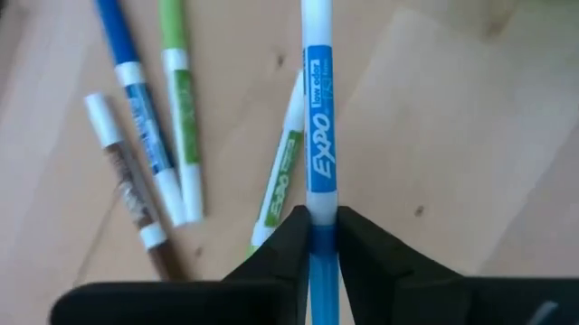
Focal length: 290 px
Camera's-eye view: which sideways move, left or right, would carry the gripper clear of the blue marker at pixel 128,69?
Right.
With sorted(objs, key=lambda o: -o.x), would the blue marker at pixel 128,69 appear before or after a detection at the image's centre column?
After.
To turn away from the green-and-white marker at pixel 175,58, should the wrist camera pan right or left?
Right.
